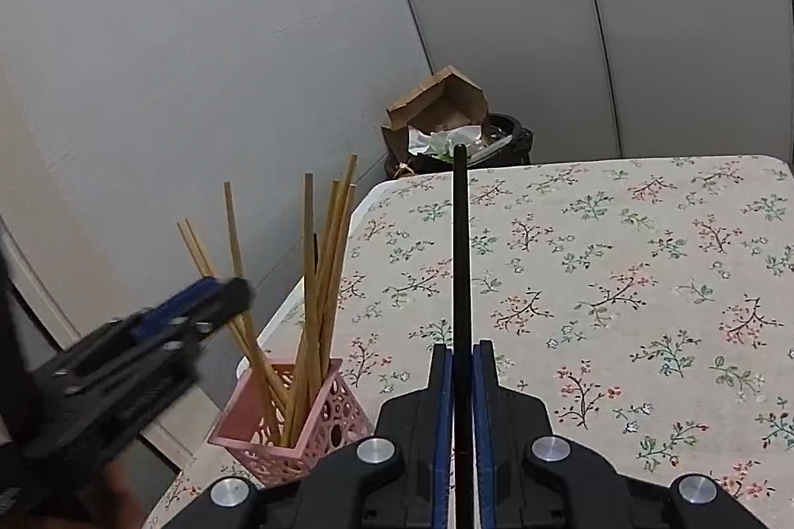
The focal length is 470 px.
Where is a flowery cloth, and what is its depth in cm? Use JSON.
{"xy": [675, 306], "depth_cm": 36.9}
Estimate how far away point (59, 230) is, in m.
0.274
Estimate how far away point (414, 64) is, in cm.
97.0
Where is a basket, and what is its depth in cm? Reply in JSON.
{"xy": [338, 419], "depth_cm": 28.3}
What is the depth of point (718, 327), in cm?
33.7
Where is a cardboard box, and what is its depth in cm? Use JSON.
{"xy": [447, 100], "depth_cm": 91.3}
